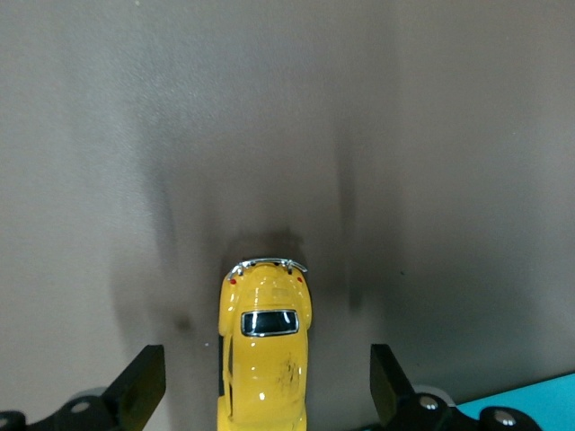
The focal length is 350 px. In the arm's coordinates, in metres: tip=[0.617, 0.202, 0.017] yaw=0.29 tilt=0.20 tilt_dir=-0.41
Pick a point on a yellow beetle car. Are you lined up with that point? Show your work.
Yellow beetle car: at (265, 345)
Spot straight below the gripper: (268, 350)
Offset right in the image ≈ -0.002 m
Offset up in the image ≈ 0.013 m
Image right, in the arm's axes = (cos(yaw), sin(yaw)) = (cos(0.29), sin(0.29)) = (0.958, 0.286)
Image up, in the arm's axes = (-sin(yaw), cos(yaw)) = (-0.286, 0.958)
Move = offset right * image right + offset up * image up = -0.002 * (0.958, 0.286) + 0.013 * (-0.286, 0.958) = (-0.006, 0.012) m
Goal = tip + move = (0.617, 0.202) + (-0.006, 0.012) = (0.611, 0.214) m
Distance to move = sqrt((-0.006)^2 + 0.012^2) = 0.013 m
Lined up (within 0.02 m)? 0.013 < 0.02, so yes
